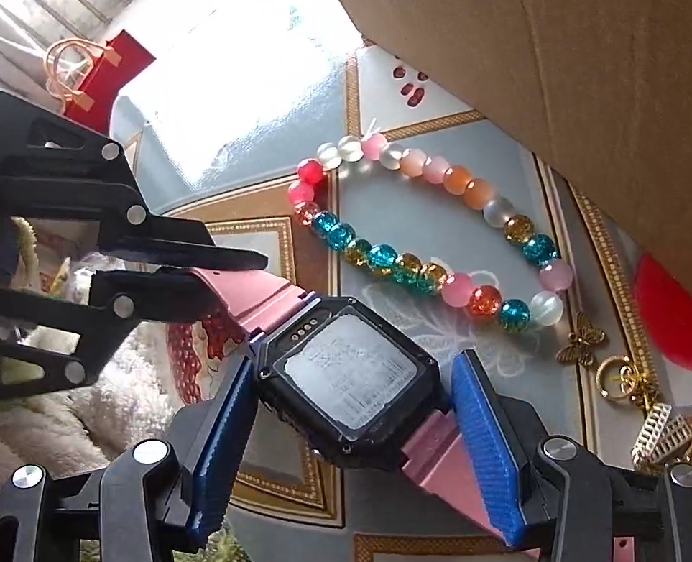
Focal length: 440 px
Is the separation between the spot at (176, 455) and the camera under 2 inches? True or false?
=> false
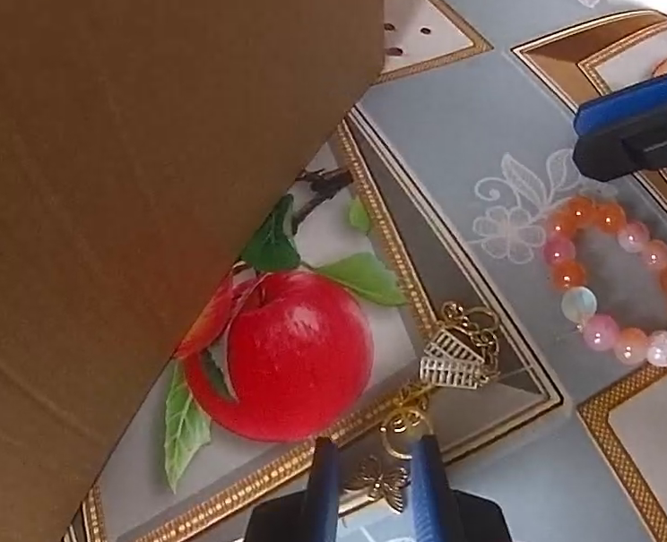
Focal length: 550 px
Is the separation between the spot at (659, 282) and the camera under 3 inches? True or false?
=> false
